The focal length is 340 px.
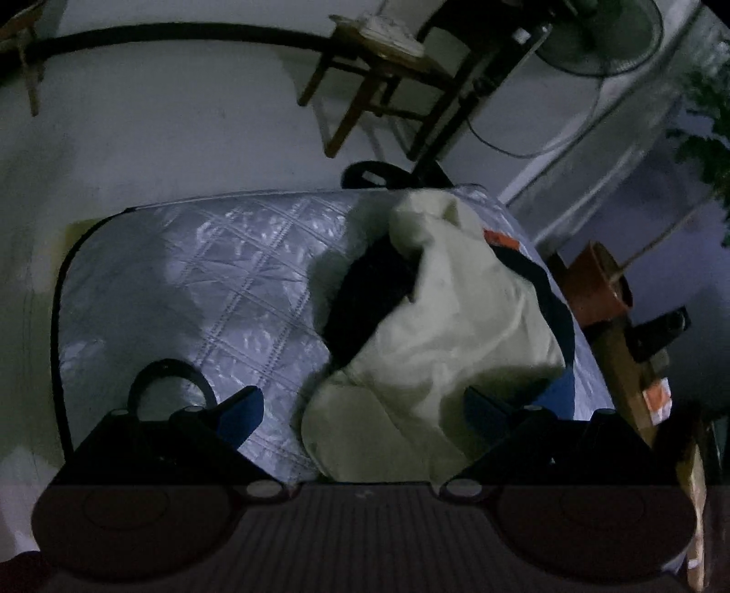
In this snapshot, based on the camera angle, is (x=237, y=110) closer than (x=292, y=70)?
Yes

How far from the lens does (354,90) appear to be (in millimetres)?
1509

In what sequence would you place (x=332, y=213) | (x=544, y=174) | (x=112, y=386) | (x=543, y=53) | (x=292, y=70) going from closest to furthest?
(x=112, y=386), (x=332, y=213), (x=543, y=53), (x=544, y=174), (x=292, y=70)

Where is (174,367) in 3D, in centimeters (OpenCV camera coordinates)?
(-13.6, 4.3, 21.4)

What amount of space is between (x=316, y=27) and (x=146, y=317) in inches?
84.77

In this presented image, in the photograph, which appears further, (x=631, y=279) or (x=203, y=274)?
(x=631, y=279)

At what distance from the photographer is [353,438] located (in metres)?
0.22

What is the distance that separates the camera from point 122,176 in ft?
2.45

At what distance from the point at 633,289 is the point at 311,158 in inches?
51.70

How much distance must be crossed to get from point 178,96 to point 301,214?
3.891ft

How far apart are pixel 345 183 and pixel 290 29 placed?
4.474 feet

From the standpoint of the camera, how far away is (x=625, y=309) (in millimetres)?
771

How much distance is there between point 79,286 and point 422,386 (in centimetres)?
30.1

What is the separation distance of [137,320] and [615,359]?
1.12 m

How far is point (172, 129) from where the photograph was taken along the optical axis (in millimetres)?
901

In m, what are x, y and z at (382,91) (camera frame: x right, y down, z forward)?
(0.085, -0.987, 1.329)

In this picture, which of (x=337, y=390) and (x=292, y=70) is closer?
(x=337, y=390)

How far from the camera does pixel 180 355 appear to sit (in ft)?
0.74

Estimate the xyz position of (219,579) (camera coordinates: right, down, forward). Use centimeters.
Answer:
(-2.3, 4.3, 3.7)

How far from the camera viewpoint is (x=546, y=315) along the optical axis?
0.34m

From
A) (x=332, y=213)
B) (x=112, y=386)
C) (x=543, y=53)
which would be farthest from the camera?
(x=543, y=53)

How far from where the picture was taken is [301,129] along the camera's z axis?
114.7cm

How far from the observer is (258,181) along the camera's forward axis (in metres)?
0.94
